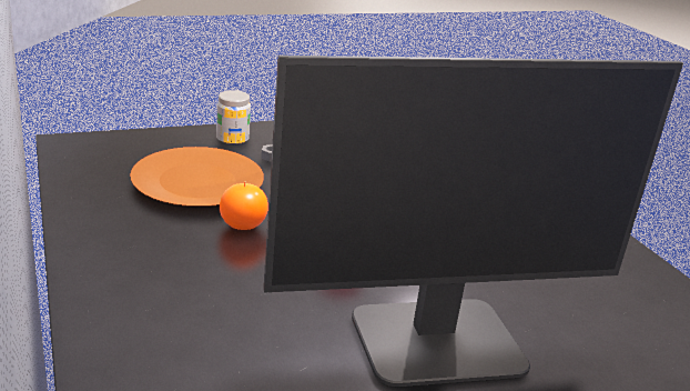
Query: Out of the monitor near x=455, y=190 and the plate near x=193, y=174, which one is the farther away?
Result: Probably the plate.
Query: Out of the surface at x=180, y=147 and the surface at x=561, y=230, which one is the farther away?
Result: Probably the surface at x=180, y=147.
Query: Out of the jar near x=233, y=117 and the surface at x=463, y=116, which one is the farther away?
Result: Probably the jar near x=233, y=117.
Query: Out of the surface at x=433, y=271 and the surface at x=408, y=297, which one is the farther away?
Result: Probably the surface at x=408, y=297.
Query: Checking: how far is the surface at x=411, y=316 from my camera right now? Round it.
Result: It's roughly 44 inches from the lens.
Query: What's the distance to the surface at x=482, y=287 from the camera position? Round it.
Result: Close to 48 inches.
